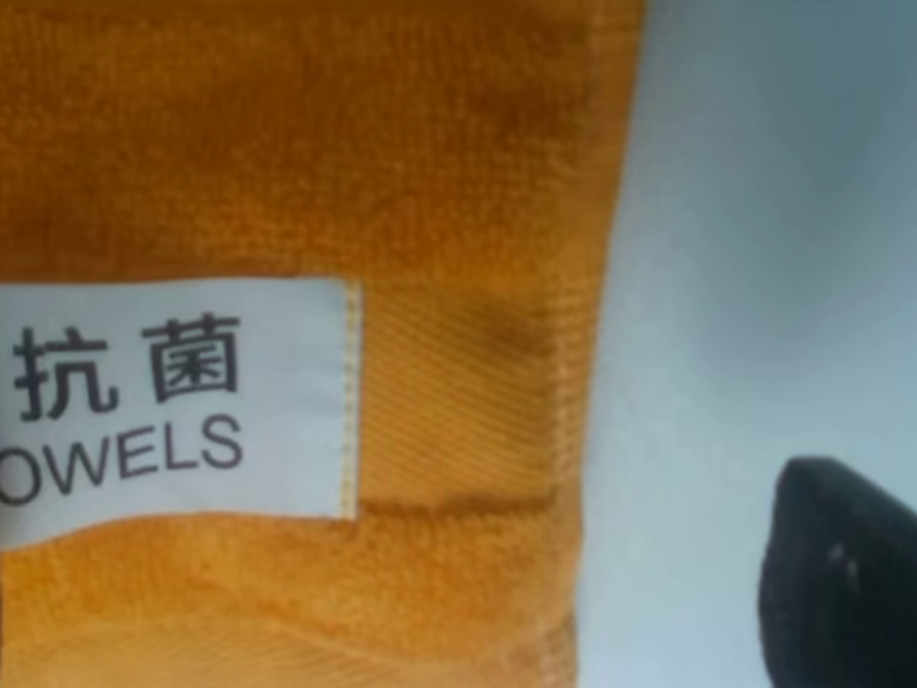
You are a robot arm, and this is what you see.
<question>Determine whether the towel near (57, 18) must be displaced right or left in the image frame to align with the gripper.</question>
<answer>right</answer>
<question>gripper left of the white label? Write 1 for yes and 0 for no.</question>
<answer>0</answer>
<question>Considering only the image's vertical axis, to reach the white label, which way does the towel near (57, 18) need to move?</question>
<answer>down</answer>
<question>Would 0.02 m of travel straight ahead put the fingertips short of the white label? Write 1 for yes and 0 for no.</question>
<answer>0</answer>
